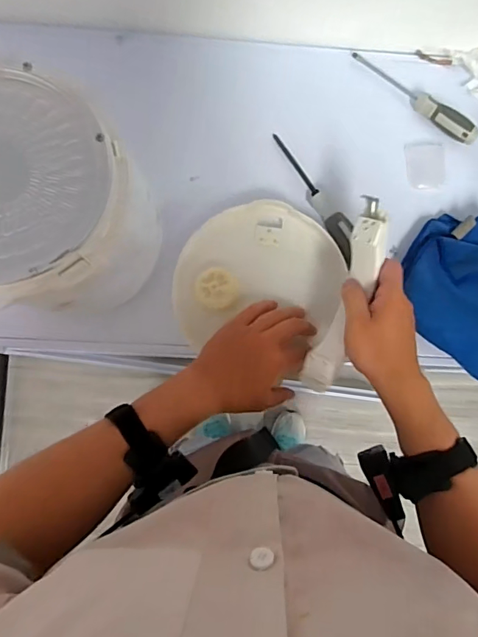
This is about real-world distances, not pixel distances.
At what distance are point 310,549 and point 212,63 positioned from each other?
23.04 inches

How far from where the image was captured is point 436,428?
0.419 m

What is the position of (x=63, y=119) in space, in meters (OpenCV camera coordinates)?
(-0.143, -0.165, 0.424)

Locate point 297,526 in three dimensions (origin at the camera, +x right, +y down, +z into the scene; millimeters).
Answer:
(43, 148, 329)

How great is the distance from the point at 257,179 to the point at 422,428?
366 millimetres

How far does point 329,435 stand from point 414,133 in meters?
1.149

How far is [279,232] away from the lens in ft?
1.910

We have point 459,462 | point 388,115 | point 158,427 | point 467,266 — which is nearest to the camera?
point 459,462

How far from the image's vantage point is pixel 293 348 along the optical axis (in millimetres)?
568

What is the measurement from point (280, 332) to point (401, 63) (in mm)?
398

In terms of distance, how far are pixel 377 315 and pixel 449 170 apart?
0.272 metres

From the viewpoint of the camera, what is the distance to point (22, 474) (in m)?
0.425

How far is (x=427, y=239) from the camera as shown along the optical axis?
0.568 m

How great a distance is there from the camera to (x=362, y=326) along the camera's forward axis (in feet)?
1.483

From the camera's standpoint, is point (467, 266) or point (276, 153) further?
point (276, 153)

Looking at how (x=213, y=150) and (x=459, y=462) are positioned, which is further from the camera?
(x=213, y=150)

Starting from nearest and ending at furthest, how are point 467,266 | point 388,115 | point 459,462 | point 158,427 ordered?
point 459,462 < point 158,427 < point 467,266 < point 388,115

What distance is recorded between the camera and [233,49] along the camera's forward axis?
63.0 centimetres

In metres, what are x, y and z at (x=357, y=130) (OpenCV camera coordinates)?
(0.155, -0.241, 0.606)

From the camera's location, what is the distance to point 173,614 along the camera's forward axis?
0.243 meters

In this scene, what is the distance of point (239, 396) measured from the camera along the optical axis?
494mm

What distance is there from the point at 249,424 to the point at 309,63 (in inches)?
44.16

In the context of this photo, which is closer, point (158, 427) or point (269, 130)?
point (158, 427)
